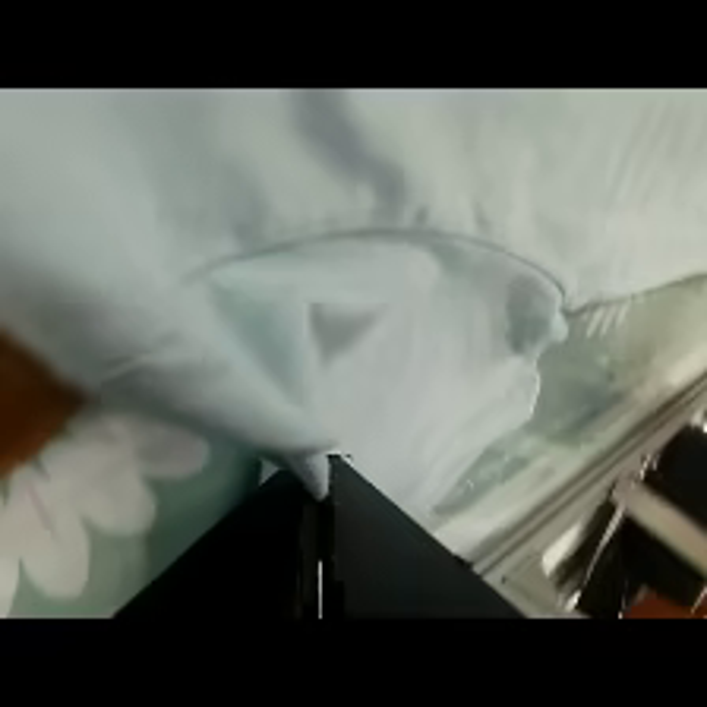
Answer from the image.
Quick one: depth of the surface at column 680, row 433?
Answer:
Approximately 0.60 m.
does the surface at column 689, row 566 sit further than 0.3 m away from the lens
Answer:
Yes.
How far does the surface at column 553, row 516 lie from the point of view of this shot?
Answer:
0.47 m, roughly.
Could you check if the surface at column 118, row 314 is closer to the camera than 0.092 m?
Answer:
No.
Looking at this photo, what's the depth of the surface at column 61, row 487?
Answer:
Approximately 0.15 m.
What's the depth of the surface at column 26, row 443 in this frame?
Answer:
It's roughly 0.14 m from the lens.
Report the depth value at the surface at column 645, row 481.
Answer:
Close to 0.57 m.
